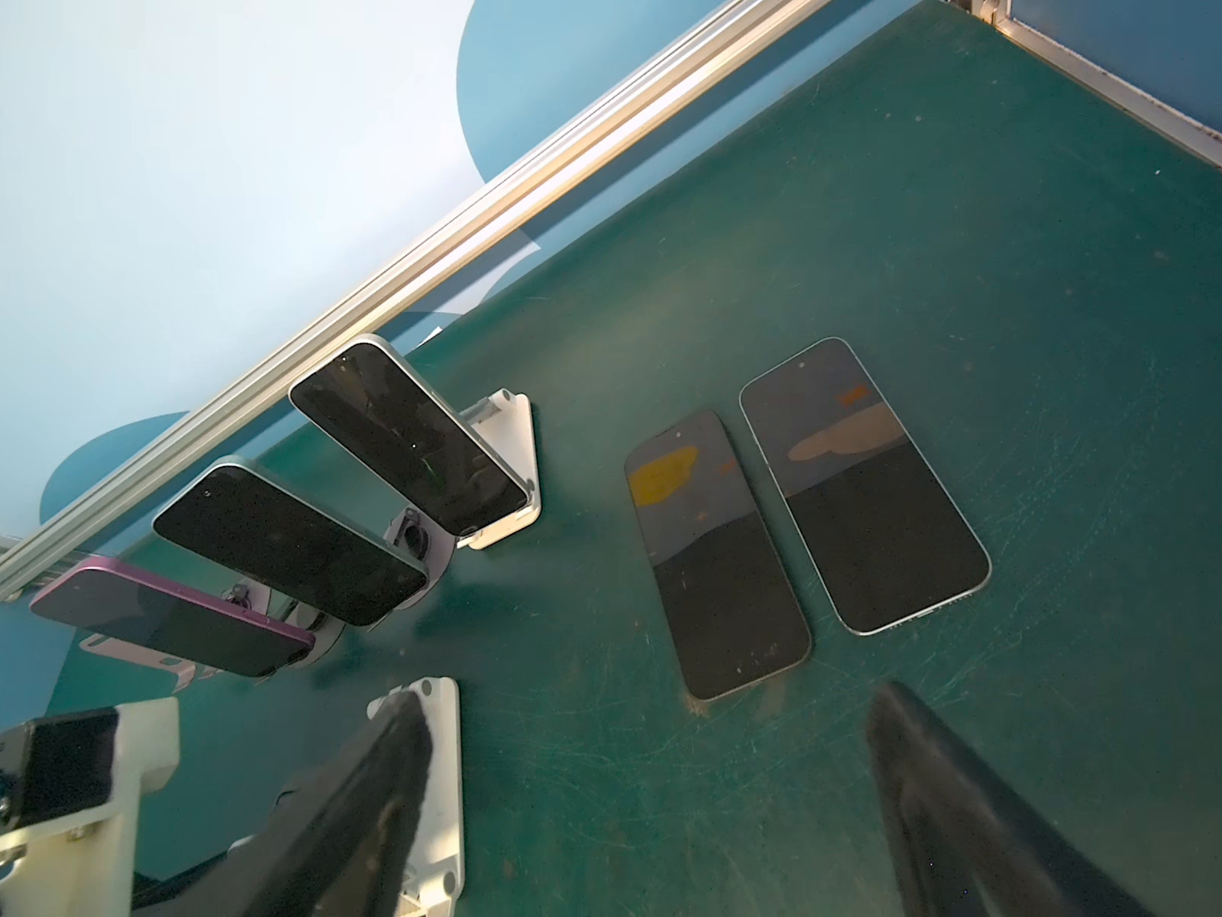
[request] Were the black phone near column 738, row 625 and the dark phone near column 239, row 520 swapped, would the camera then see the black phone near column 738, row 625 to the left or right of the dark phone near column 239, row 520?
[reply] Left
[request] Of the dark phone near column 239, row 520 and the black phone near column 738, row 625, how many sit further right in the photo than the black phone near column 738, row 625: none or one?
[reply] None
